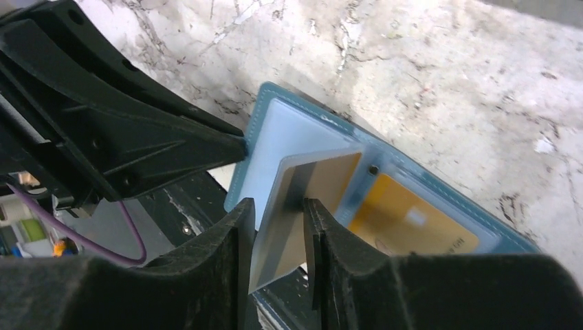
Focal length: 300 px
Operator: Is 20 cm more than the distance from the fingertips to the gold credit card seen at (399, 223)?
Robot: Yes.
